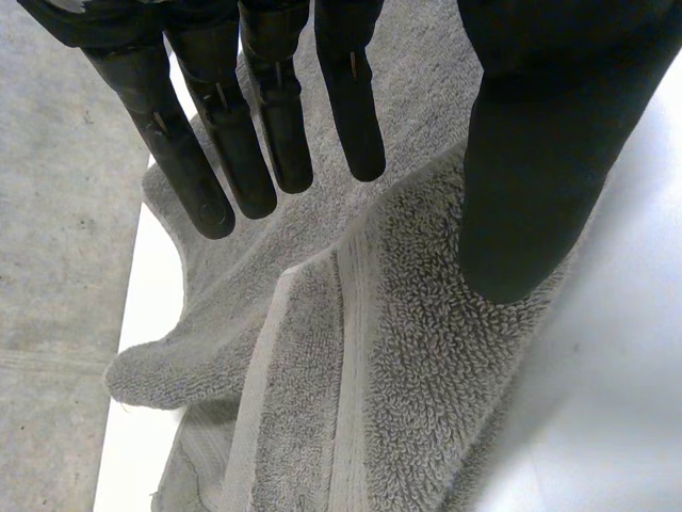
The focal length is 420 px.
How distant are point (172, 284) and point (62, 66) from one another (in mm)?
522

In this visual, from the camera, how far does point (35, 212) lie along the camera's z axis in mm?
589

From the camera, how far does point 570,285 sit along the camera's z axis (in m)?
0.149

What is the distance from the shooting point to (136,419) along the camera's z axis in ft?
1.479

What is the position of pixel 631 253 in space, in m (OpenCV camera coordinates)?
(0.097, -0.002, 0.139)

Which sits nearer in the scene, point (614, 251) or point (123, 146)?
point (614, 251)

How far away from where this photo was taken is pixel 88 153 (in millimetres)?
684

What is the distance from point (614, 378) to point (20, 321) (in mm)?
630

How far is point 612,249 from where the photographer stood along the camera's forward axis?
0.470ft

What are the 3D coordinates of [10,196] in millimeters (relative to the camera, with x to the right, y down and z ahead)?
(-461, -87, 575)

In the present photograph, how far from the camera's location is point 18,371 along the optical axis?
500 millimetres

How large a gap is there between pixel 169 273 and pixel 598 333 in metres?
0.464

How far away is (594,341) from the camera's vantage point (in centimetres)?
14.0

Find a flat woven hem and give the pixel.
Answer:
(347, 352)

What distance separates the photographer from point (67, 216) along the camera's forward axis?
24.33 inches

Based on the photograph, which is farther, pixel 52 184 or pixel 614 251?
pixel 52 184

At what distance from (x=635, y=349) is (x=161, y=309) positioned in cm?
46.8

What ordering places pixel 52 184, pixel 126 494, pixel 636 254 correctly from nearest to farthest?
pixel 636 254 < pixel 126 494 < pixel 52 184
